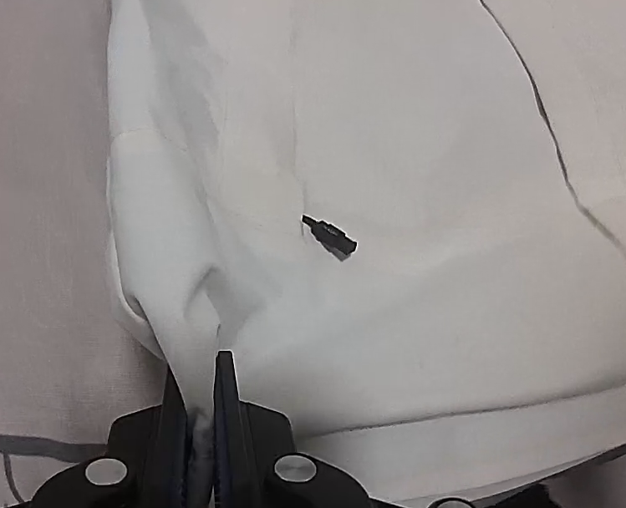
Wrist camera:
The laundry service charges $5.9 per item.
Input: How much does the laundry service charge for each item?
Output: $5.9 per item
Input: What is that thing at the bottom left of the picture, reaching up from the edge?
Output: It is a black gripper with two jaws.
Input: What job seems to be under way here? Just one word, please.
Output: Folding
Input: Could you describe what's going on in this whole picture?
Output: A black two-fingered gripper is pinching the edge of a white piece of fabric that looks like a garment. The fabric has seams, a hem and a small dark piece on it, and it lies on a pale pinkish-grey surface.
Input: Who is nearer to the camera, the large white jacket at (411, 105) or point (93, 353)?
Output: Point (93, 353)
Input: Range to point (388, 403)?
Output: 21.0 centimeters
